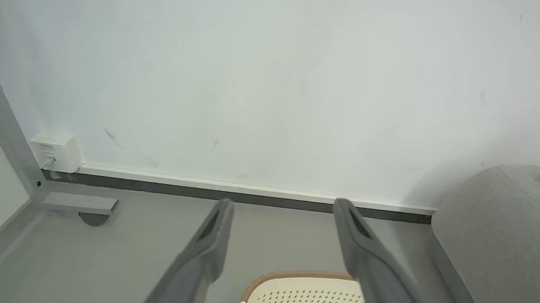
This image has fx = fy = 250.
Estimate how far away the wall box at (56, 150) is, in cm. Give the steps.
Real span ≈ 11.1 cm
Opposite edges: (48, 131), (65, 172)
Span in the image = √((65 - 48)² + (172 - 131)²) = 44 px
Depth = focal length · real span / span in the image = 250 · 11.1 / 44 = 63.1 cm
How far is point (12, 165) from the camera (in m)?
0.490
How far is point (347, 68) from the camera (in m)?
0.540
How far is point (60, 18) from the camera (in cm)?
47.1
